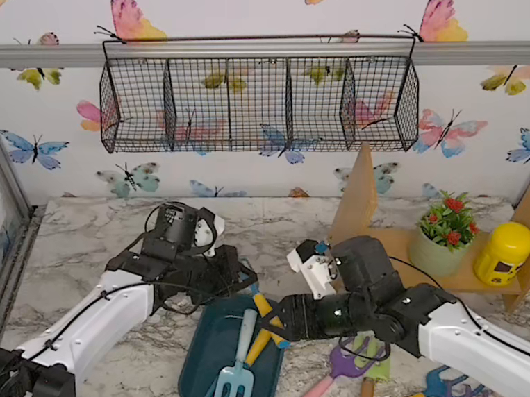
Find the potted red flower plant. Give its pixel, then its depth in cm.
(451, 211), 90.1 cm
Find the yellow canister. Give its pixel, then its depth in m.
(509, 245), 0.921 m
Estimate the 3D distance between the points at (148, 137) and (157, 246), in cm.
36.7
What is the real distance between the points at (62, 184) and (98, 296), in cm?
72.3
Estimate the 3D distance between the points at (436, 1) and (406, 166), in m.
0.37
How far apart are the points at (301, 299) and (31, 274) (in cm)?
65.6
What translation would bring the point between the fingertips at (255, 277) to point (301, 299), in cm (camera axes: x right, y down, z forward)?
6.3, 2.6, -14.3
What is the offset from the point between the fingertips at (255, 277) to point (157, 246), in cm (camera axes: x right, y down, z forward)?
-13.5, -4.8, -16.6
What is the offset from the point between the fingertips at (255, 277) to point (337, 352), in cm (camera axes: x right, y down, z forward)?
15.5, 14.4, 10.3
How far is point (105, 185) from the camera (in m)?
1.23
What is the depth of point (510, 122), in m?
1.08
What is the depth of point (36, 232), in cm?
119.8
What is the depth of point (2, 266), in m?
1.19
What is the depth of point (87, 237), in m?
1.18
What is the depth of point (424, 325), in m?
0.59
